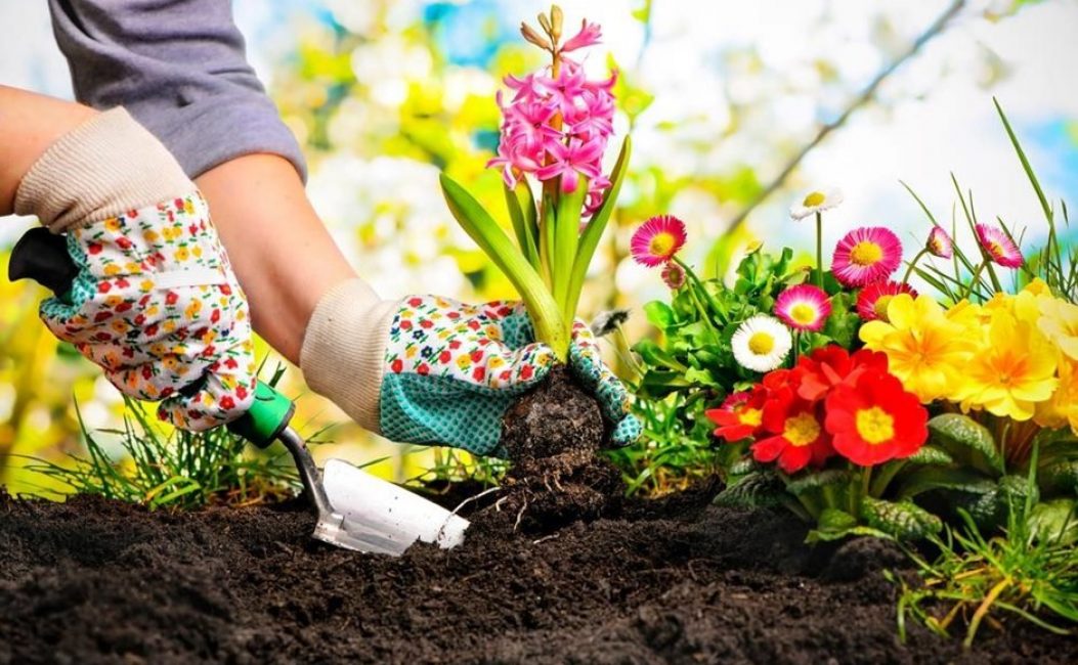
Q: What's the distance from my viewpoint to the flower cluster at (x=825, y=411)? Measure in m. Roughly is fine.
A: 0.90 meters
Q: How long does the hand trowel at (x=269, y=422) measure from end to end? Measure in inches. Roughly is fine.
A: 12 inches
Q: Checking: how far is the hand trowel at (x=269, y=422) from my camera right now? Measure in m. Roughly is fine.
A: 1.10 meters
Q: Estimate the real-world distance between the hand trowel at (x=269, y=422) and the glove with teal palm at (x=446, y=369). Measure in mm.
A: 109 millimeters
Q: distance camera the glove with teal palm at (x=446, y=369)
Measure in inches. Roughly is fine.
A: 44 inches
